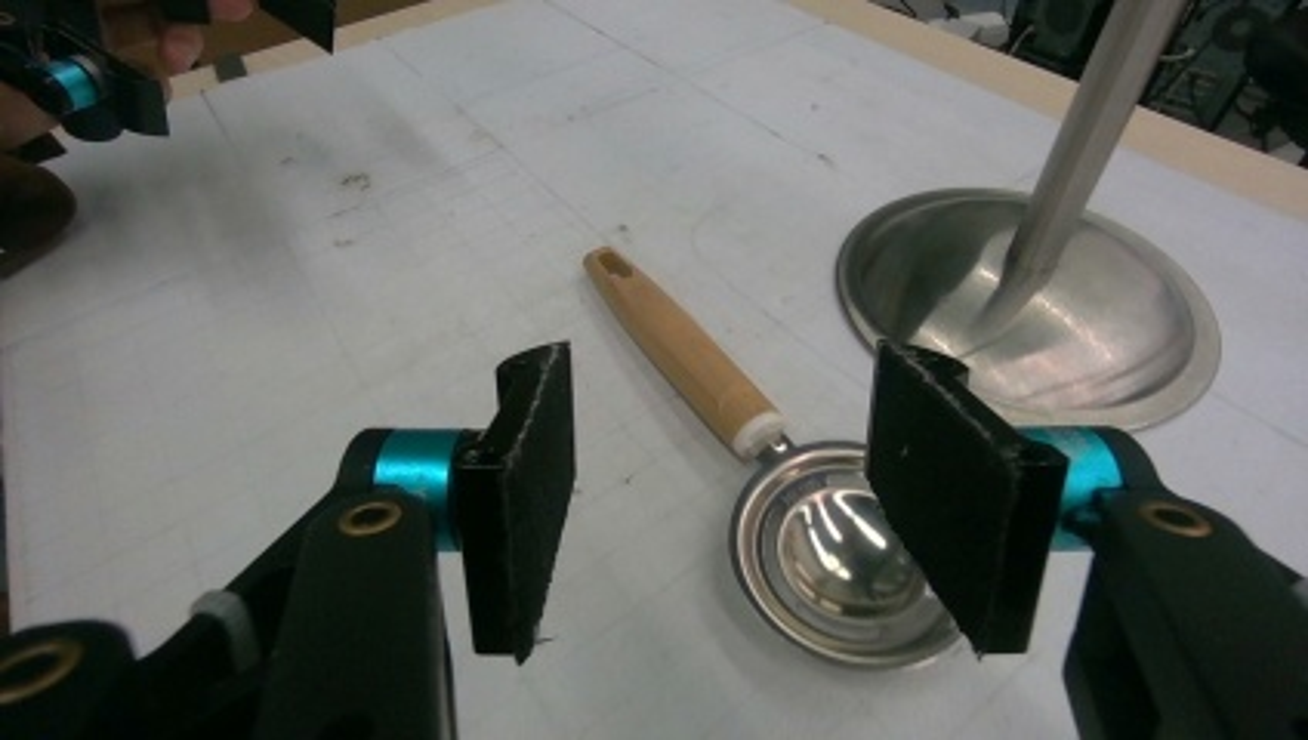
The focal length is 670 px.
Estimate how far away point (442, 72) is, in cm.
44.9
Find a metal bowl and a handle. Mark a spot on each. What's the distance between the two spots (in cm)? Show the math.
Metal bowl: pixel (1105, 356), depth ~ 24.7 cm
Handle: pixel (729, 402), depth ~ 22.5 cm
Gap across the image ~ 14.3 cm
Depth gap = 24.7 - 22.5 = 2.2 cm
Straight-line distance = sqrt(gap across the image**2 + depth gap**2) = sqrt(14.3**2 + 2.2**2) = 14.5 cm
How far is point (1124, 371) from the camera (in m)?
0.244
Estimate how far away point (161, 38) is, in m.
0.297
